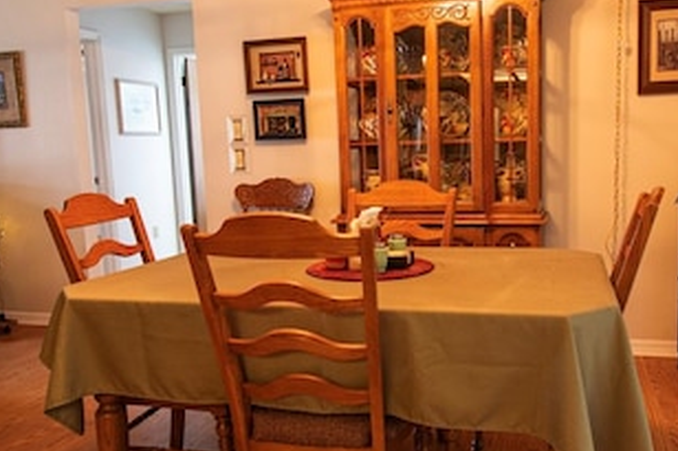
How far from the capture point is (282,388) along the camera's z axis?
1.56 metres

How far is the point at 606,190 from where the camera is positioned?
10.9 feet

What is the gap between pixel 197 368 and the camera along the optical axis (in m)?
1.75

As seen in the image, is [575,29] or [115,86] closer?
[575,29]

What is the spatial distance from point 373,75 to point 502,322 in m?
2.21

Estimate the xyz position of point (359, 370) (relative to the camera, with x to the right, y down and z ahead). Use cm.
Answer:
(6, 35, 157)

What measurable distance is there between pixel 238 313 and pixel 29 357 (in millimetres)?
2812

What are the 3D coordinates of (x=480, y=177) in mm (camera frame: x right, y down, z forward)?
(714, -239, 3214)

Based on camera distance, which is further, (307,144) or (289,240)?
(307,144)

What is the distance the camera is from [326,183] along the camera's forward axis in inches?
152

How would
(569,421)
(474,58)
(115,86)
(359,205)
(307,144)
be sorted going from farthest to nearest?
(115,86) → (307,144) → (474,58) → (359,205) → (569,421)

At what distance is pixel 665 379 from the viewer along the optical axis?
9.72ft

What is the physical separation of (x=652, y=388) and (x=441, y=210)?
4.14 ft

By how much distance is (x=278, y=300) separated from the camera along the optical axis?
1471 mm

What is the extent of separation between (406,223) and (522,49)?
125 cm

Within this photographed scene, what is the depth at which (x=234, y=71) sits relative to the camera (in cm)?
397

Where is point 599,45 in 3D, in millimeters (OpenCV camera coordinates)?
(1328, -912, 3237)

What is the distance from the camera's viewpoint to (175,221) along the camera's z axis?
600 cm

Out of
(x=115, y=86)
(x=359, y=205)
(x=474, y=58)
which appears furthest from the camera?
(x=115, y=86)

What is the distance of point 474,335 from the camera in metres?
1.46

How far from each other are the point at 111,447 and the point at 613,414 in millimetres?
1392

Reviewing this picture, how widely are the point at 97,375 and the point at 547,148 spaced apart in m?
2.45

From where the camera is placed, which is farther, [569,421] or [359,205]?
[359,205]
